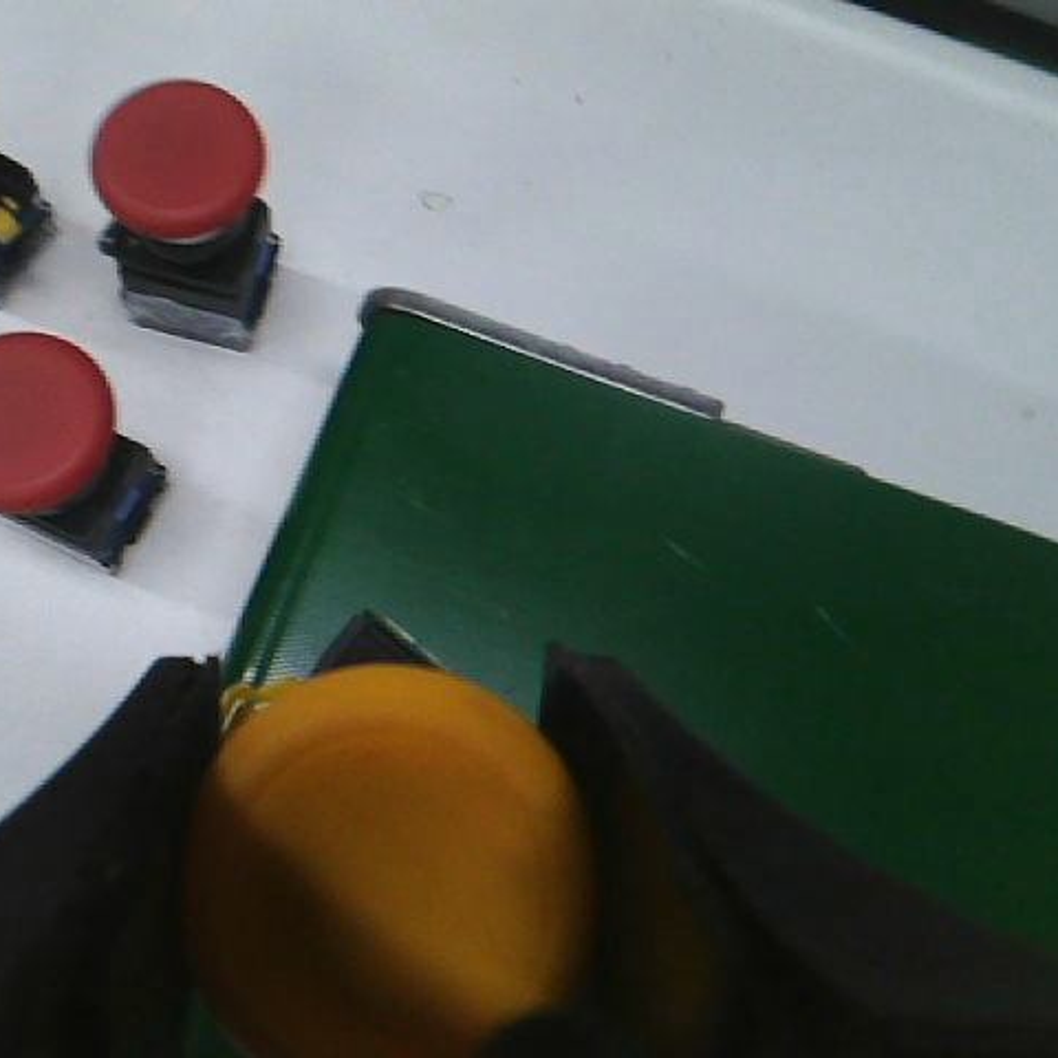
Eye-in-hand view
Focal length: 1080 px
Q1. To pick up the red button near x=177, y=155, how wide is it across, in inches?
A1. 1.4 inches

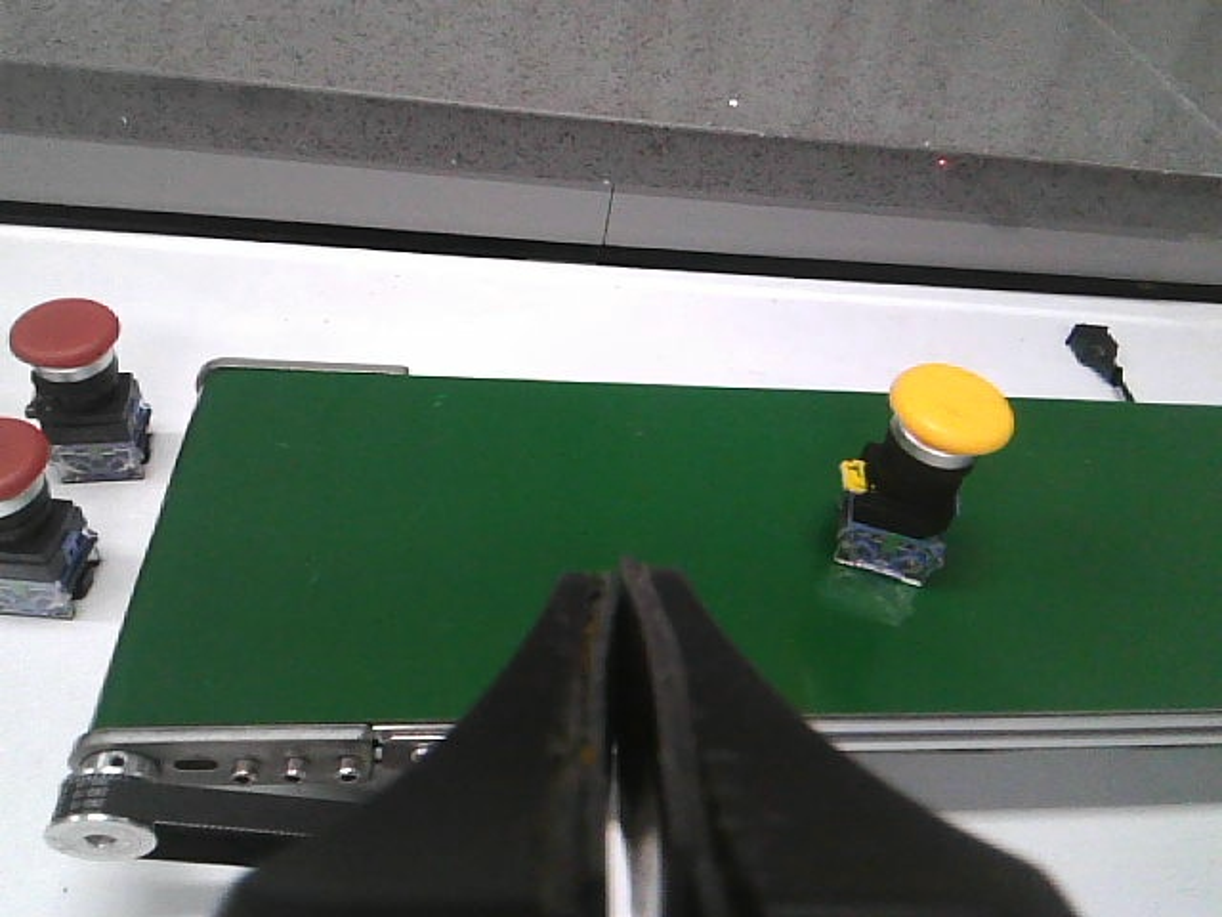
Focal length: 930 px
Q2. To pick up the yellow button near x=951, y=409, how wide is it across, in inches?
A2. 1.5 inches

